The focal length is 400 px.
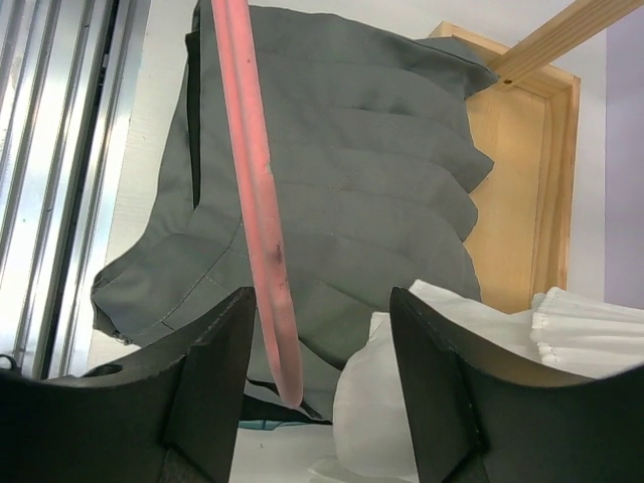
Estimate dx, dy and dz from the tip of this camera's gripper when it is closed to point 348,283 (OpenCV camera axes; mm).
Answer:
(20, 11, 169)

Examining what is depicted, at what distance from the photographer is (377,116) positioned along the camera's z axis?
1.277 ft

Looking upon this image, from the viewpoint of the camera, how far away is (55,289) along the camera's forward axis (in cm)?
39.2

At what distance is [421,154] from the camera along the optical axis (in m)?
0.399

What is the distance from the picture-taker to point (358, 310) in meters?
0.315

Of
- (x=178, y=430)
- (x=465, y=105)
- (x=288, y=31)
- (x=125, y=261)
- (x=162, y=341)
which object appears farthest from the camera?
(x=465, y=105)

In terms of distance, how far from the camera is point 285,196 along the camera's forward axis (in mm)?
338

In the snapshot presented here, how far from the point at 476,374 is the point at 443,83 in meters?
0.479

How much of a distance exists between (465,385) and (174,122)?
34.8 centimetres

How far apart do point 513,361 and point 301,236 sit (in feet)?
0.831

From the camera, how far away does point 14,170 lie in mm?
386

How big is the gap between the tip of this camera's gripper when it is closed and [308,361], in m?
0.165

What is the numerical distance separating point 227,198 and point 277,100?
0.102 m

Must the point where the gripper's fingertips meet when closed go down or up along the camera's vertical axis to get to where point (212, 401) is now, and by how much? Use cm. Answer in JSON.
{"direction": "down", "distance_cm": 1.9}

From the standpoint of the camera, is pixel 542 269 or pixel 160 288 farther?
pixel 542 269

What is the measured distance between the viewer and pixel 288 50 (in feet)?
1.189

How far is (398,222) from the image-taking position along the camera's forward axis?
1.154 feet

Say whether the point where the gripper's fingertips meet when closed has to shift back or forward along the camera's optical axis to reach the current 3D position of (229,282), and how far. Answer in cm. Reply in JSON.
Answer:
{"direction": "forward", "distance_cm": 12.6}

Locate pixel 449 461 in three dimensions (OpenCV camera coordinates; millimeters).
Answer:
(26, 45, 82)

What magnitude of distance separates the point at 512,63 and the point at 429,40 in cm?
12.6

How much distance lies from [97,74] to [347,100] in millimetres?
273

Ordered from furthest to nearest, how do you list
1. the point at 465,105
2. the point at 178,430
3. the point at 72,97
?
the point at 465,105, the point at 72,97, the point at 178,430

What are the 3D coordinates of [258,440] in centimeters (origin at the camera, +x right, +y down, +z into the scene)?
(-7.5, 21.5, 43.4)

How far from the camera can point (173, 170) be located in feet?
1.134

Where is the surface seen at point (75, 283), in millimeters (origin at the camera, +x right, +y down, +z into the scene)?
(-254, 38, 397)

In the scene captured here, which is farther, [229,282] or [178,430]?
[229,282]

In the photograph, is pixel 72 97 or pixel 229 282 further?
pixel 72 97
